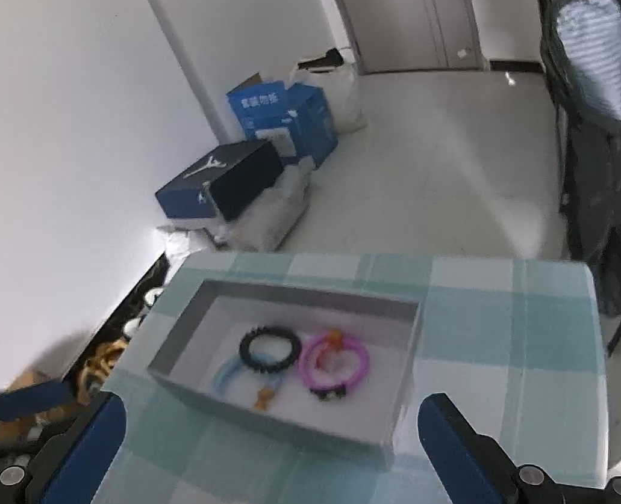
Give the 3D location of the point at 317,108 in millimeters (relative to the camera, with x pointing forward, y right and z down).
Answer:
(1384, 37, -564)

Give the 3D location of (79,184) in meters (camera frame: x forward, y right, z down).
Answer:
(0.891, -0.643, -0.206)

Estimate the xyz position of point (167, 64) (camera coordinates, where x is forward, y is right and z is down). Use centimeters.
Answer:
(109.7, -46.9, -66.3)

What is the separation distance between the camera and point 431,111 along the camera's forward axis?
1.595 metres

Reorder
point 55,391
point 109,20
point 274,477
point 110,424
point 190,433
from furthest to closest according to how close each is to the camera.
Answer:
point 109,20 > point 190,433 > point 274,477 > point 55,391 > point 110,424

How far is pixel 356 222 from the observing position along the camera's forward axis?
1.118 m

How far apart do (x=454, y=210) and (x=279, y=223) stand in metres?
0.520

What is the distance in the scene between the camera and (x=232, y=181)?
1.048 meters

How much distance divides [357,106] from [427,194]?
0.637 m

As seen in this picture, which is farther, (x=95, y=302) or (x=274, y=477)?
(x=95, y=302)

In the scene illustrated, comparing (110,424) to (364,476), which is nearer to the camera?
(110,424)

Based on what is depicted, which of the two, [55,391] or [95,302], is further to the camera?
[95,302]

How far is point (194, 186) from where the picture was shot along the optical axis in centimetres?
102.4

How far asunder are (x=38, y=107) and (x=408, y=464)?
109.3 cm

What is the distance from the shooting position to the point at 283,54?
1669mm

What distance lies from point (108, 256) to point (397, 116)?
135.6 cm

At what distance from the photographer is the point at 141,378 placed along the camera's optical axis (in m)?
0.321

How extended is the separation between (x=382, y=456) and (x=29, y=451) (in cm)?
17.8

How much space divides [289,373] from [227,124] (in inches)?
51.48

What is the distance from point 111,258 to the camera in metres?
0.998

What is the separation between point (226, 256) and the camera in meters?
0.425

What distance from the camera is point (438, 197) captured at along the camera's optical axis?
1102 millimetres

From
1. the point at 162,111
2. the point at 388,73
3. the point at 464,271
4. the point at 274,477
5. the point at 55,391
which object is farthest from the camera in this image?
the point at 388,73
